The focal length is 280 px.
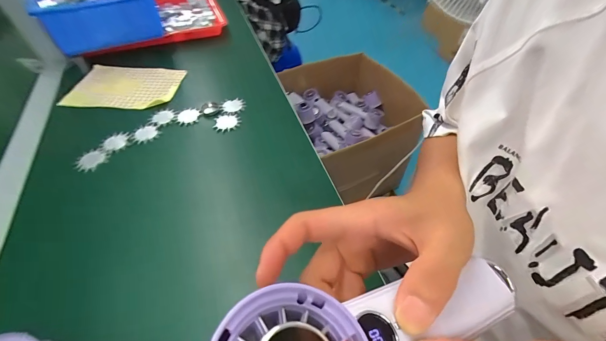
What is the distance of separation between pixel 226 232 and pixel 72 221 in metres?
0.225

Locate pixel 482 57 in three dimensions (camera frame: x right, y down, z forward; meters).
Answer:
(0.150, -0.094, 0.234)

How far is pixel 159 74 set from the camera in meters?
0.537

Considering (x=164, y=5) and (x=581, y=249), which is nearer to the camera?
(x=581, y=249)

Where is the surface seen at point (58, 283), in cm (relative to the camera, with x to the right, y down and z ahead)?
(-37.6, 17.4, 43.1)

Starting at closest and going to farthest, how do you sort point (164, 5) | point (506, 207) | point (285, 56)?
point (506, 207)
point (164, 5)
point (285, 56)

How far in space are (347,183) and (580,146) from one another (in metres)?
0.796

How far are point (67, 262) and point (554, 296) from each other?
1.933 ft

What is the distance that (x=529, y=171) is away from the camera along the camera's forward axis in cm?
20.8

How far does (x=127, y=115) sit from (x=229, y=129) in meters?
0.188

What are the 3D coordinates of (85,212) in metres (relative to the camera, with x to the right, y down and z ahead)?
(-0.328, 0.064, 0.423)

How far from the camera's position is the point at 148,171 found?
425mm

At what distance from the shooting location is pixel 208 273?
49.5 centimetres

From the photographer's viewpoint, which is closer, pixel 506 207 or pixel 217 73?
pixel 506 207

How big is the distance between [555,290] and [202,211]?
43.7 cm

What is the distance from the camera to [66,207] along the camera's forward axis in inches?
16.20

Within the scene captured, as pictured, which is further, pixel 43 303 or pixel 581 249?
pixel 43 303

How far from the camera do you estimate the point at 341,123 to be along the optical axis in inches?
43.89

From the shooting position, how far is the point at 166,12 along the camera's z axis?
0.672 metres

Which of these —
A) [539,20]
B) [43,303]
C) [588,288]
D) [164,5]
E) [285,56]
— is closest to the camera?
[588,288]

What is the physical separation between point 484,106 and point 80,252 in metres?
0.567

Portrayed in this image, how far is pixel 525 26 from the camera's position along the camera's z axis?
0.209 meters

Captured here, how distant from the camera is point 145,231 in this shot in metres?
0.457
